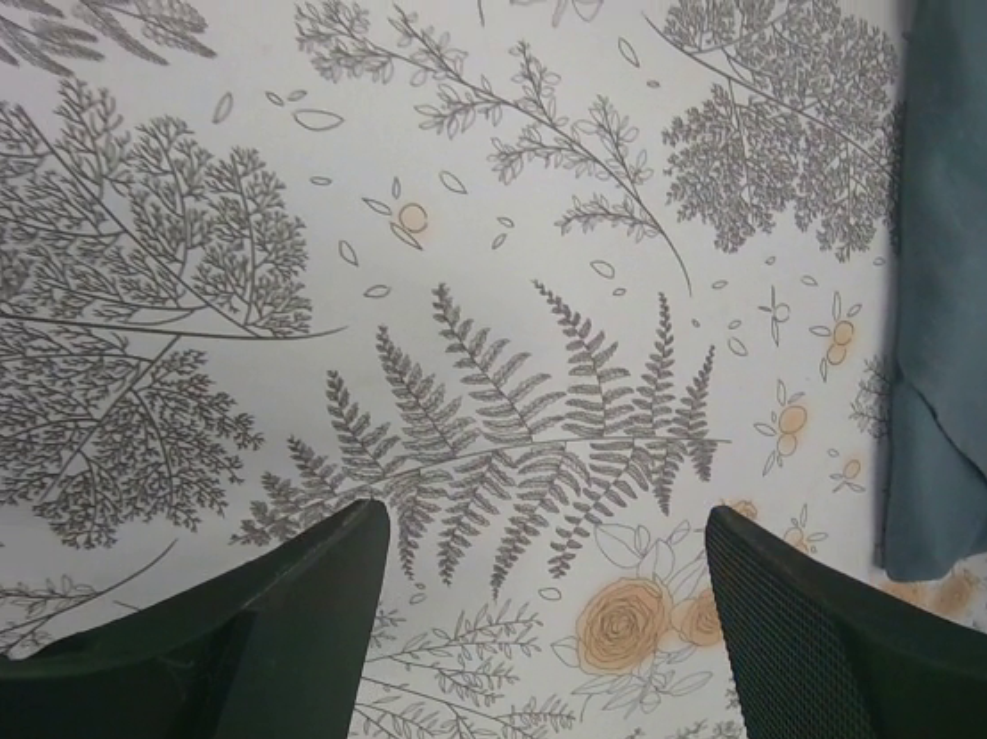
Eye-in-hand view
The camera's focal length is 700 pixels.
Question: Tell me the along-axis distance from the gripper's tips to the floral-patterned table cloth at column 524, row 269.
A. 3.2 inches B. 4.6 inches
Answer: A.

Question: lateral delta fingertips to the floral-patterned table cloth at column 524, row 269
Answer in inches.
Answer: left 0.2 inches

